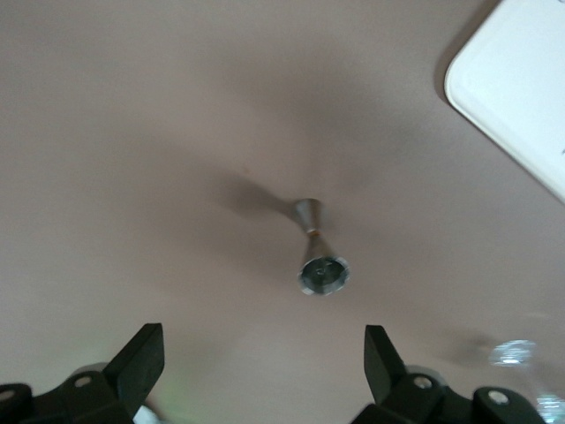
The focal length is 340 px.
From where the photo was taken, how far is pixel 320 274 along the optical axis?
331 millimetres

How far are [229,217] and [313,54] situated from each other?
7.85 inches

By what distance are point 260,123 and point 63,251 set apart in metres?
0.29

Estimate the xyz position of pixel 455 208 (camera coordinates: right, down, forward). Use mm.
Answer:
(215, -9, 429)

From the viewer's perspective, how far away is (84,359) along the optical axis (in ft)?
1.70

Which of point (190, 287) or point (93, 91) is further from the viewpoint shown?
point (190, 287)

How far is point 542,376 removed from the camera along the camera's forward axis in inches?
25.72

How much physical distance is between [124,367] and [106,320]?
42.5 cm

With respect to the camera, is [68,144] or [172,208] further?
[172,208]

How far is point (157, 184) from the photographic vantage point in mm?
376

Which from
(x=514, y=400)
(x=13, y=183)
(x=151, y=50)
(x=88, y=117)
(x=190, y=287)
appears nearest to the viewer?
(x=514, y=400)

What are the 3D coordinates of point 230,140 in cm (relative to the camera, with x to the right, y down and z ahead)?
(-5.7, -7.9, 35.7)

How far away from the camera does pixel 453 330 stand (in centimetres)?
55.7

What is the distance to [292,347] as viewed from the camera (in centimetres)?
54.4

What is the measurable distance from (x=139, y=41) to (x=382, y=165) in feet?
0.90

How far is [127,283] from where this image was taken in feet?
1.47

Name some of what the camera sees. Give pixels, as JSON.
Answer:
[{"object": "metal jigger", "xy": [318, 252]}]

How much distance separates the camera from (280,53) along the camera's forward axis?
31.8cm
